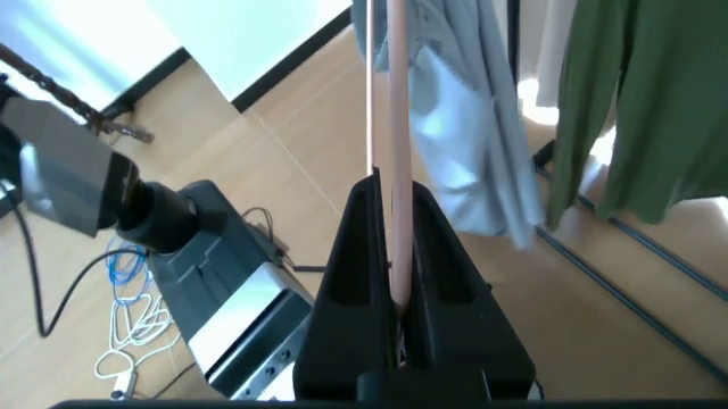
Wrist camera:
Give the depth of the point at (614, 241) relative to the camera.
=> 99.3 cm, roughly.
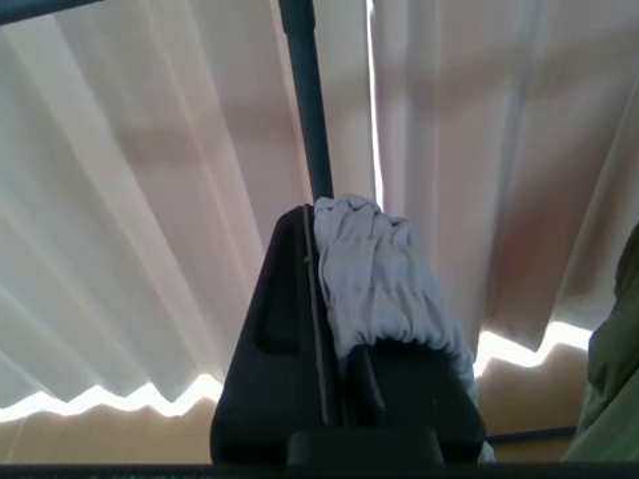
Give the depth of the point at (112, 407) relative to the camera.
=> 126.4 cm, roughly.
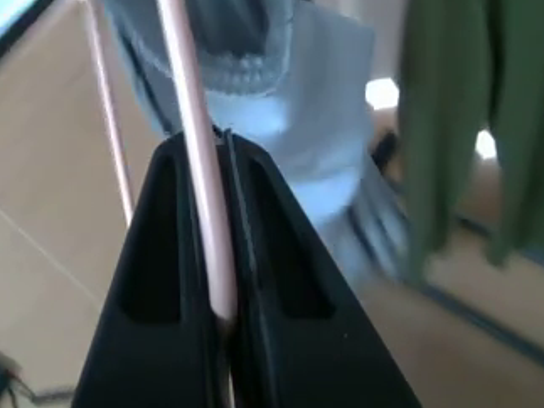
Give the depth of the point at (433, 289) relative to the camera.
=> 111.0 cm, roughly.
